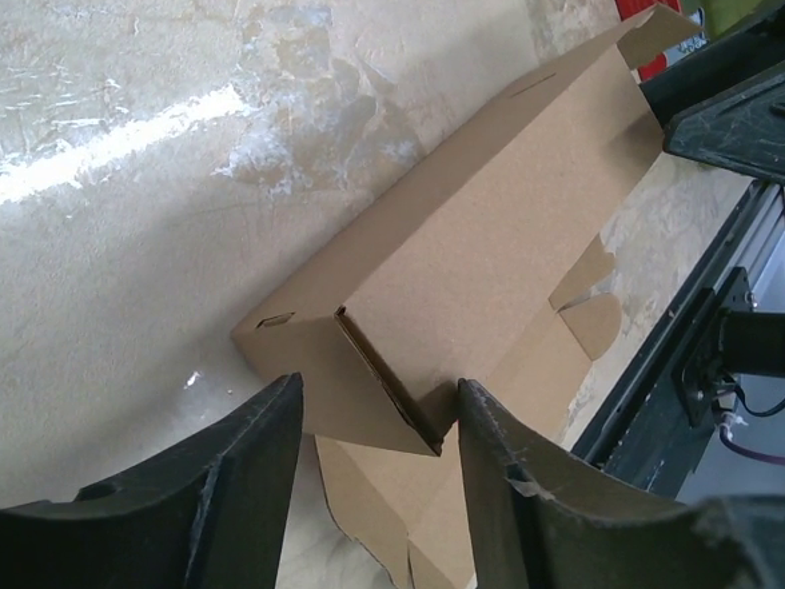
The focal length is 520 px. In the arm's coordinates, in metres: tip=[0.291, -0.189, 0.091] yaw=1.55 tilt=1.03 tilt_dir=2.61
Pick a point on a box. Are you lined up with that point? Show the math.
Box: at (455, 281)
Where the gripper would land, going straight down: (377, 385)
Gap right in the picture ≈ 0.020 m
Gap up in the picture ≈ 0.030 m
Picture right, in the arm's axes = (cos(yaw), sin(yaw)) = (cos(1.55), sin(1.55)) = (0.021, 1.000)
Picture up, in the arm's axes = (-sin(yaw), cos(yaw)) = (-1.000, 0.021)
Move = gap right · picture right + gap up · picture up = 0.020 · (0.021, 1.000) + 0.030 · (-1.000, 0.021) = (-0.030, 0.021) m
New position = tip + move = (0.291, -0.189) + (-0.030, 0.021) = (0.261, -0.168) m
Distance to move = √((-0.030)² + 0.021²) = 0.037 m
Lined up (within 0.02 m)? 0.037 ≥ 0.02, so no
